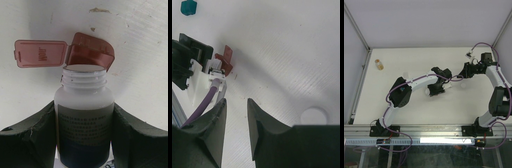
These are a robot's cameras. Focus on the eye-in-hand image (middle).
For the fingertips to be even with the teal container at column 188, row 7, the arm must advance 15.0 in.
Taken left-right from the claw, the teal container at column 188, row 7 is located 6.2 in to the left.
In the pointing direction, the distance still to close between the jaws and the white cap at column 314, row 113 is 1.1 in.
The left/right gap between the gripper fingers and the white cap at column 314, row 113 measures 5.2 in to the right.
